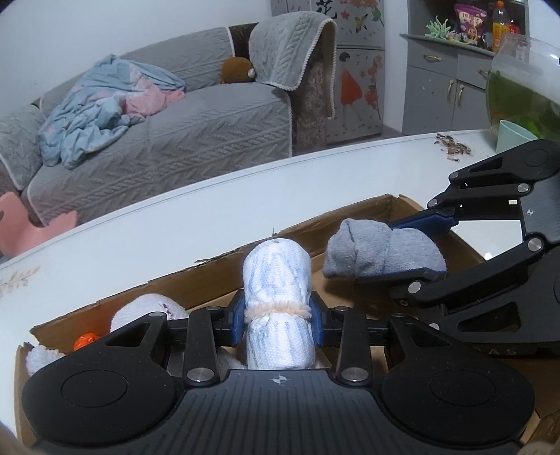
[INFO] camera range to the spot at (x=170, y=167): 846 millimetres
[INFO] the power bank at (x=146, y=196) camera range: not in this picture
